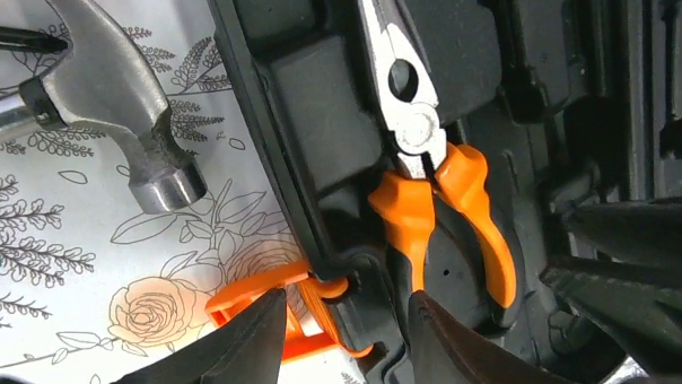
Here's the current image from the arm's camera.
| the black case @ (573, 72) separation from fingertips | 0.120 m |
